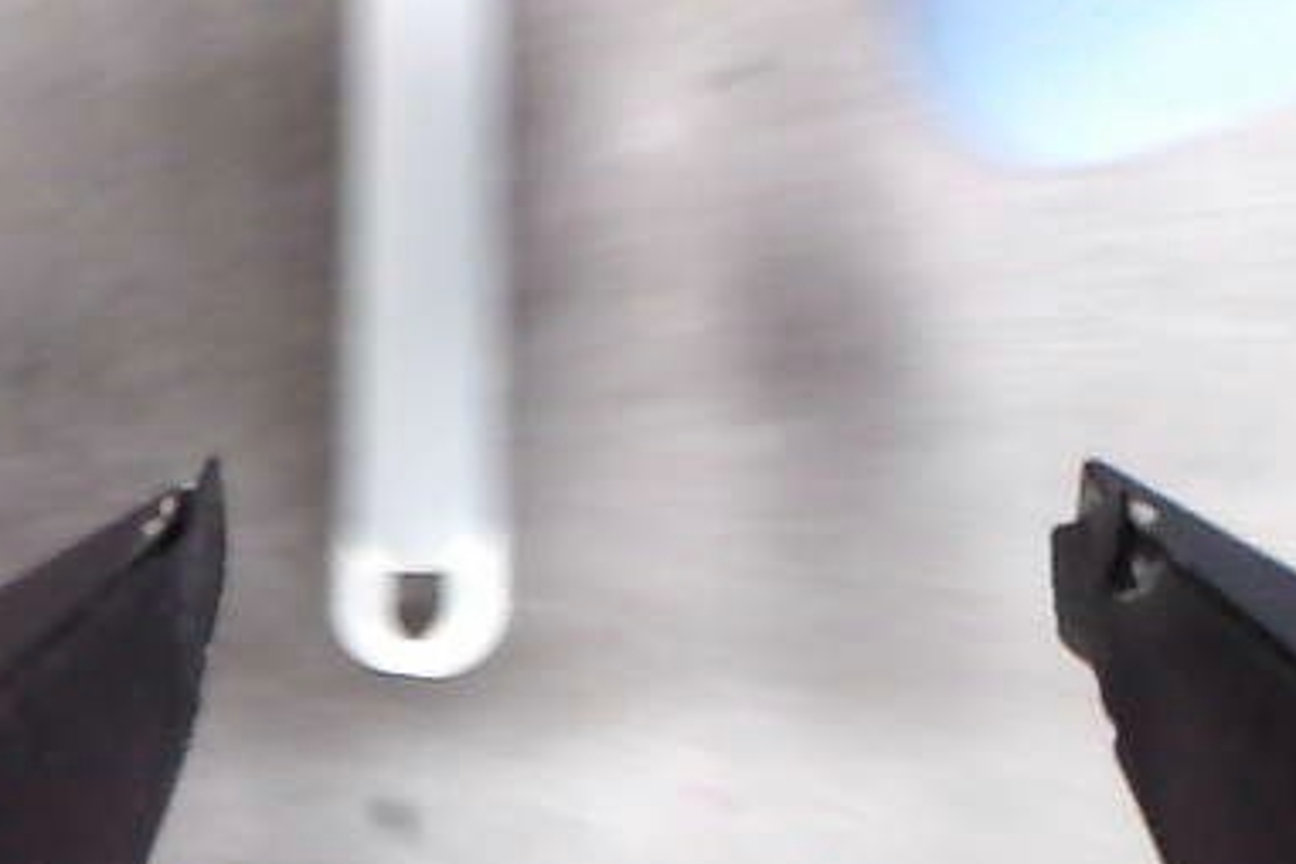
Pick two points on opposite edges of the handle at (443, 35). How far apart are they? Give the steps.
Physical span ~ 2.5 cm
Edges: (345, 35), (508, 35)
Span in pixels = 508 - 345 = 163 px
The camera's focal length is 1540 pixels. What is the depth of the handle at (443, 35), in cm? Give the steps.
Distance = focal length * physical span / span in pixels = 1540 * 2.5 / 163 = 23.6 cm
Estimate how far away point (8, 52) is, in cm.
22.0
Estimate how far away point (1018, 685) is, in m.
0.23
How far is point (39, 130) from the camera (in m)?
0.22
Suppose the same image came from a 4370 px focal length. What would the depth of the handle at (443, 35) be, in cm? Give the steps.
Distance = focal length * physical span / span in pixels = 4370 * 2.5 / 163 = 67.0 cm
